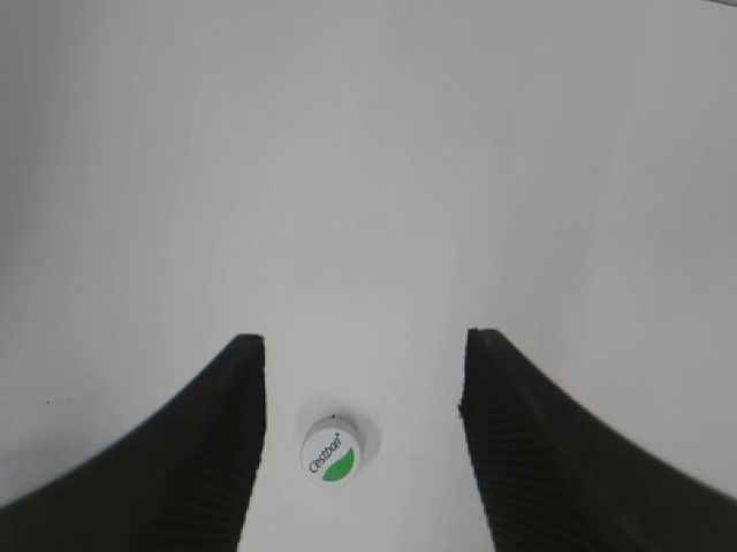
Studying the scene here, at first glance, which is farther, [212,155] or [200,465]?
[212,155]

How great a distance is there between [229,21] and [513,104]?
151mm

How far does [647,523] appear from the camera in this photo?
59 millimetres

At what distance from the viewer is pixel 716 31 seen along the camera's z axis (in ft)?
0.934

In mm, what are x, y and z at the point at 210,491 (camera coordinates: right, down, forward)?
(-23, 34, 82)

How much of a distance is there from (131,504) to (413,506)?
0.258 m

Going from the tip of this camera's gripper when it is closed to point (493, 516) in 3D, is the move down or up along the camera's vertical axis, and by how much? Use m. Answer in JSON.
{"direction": "down", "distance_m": 0.021}

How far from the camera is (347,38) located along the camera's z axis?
29.0 cm

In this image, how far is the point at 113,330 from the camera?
0.297m

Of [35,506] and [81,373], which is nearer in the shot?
[35,506]

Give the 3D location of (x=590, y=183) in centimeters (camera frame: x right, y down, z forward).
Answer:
(11.1, -3.6, 28.8)

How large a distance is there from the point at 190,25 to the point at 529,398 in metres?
0.273

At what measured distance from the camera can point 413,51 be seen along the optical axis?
0.949 feet

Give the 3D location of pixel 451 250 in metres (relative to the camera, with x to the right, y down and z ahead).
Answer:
(0.042, -0.002, 0.291)

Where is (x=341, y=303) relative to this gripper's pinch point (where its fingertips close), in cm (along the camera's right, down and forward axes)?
(-1.5, 0.0, 17.3)

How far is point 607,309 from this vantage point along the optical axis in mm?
289

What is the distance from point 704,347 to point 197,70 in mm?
294

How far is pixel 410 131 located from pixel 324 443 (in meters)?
0.164

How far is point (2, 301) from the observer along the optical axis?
0.298 meters

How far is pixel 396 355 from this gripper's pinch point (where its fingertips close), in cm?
17.6

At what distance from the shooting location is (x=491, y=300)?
0.292 metres

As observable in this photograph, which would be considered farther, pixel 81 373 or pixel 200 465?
pixel 81 373

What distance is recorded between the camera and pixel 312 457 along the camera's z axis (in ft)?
0.933

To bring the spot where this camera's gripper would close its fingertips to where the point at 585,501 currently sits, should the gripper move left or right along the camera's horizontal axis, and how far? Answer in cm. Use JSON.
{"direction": "right", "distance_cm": 2.5}

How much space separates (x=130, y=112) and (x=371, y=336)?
0.558 feet
